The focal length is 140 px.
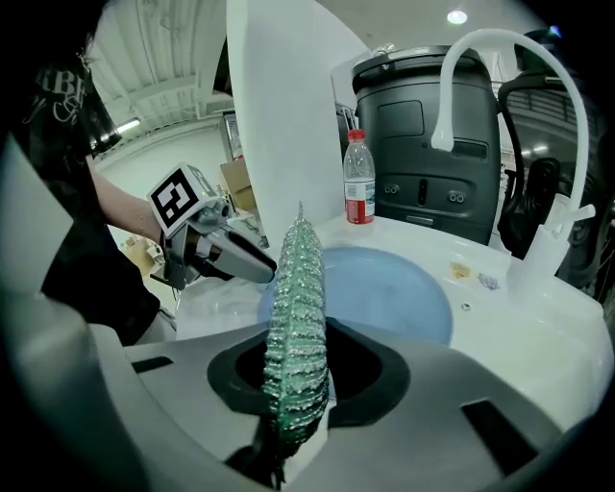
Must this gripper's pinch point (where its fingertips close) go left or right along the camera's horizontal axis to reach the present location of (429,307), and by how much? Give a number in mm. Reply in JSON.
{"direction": "right", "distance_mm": 164}

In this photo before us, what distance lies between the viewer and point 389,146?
0.423m

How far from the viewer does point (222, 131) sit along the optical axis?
1.610 meters

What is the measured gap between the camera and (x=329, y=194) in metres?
0.438

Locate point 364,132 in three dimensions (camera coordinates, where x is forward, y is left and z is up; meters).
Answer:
(0.471, -0.221, 0.458)

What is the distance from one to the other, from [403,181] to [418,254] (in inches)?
13.81

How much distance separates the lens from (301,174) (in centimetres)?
35.7

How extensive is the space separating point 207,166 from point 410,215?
333.7 cm

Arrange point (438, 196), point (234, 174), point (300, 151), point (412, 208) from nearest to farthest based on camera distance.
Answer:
point (300, 151)
point (438, 196)
point (412, 208)
point (234, 174)

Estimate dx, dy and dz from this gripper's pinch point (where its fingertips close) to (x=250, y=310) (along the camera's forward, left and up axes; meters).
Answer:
(0.102, 0.086, -0.048)

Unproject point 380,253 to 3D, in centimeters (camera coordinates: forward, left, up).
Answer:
(25.7, -13.3, -1.3)

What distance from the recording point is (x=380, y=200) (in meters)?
0.545

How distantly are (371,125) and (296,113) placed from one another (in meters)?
0.332

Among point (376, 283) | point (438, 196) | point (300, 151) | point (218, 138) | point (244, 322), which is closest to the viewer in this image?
point (244, 322)

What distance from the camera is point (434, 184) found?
1.213ft

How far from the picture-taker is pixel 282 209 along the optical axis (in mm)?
363

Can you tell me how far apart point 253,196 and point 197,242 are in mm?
1302

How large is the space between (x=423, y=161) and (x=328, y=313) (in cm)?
54.0

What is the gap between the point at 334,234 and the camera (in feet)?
1.162

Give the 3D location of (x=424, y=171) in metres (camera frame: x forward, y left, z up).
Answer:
(0.377, -0.383, 0.251)

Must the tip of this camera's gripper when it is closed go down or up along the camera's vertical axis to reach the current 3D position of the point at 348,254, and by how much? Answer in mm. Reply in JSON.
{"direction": "up", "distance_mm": 38}

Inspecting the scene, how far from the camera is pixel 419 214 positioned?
0.452m

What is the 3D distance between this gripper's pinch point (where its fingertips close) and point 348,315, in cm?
11.1

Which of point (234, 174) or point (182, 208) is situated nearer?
point (182, 208)

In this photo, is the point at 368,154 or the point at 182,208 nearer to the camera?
the point at 182,208

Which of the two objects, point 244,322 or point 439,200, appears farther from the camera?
point 439,200

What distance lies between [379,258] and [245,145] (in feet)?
1.639
